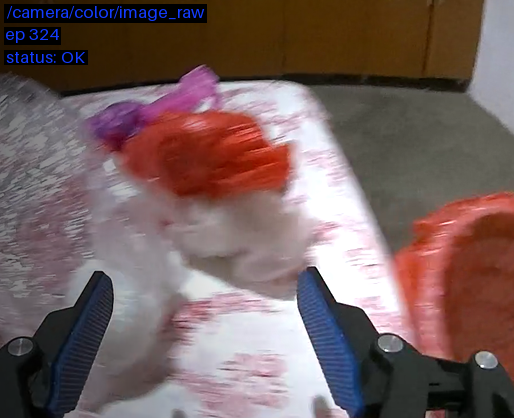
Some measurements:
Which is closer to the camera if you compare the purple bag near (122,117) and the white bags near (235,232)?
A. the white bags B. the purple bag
A. the white bags
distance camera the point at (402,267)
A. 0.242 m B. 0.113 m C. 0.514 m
A. 0.242 m
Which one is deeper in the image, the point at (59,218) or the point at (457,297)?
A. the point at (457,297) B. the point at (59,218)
A. the point at (457,297)
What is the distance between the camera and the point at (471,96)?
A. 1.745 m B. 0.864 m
A. 1.745 m
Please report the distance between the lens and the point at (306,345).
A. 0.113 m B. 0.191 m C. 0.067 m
B. 0.191 m
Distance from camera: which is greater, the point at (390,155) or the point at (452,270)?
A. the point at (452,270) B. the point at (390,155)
B. the point at (390,155)
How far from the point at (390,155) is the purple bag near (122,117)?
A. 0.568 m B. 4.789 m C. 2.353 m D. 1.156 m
D. 1.156 m
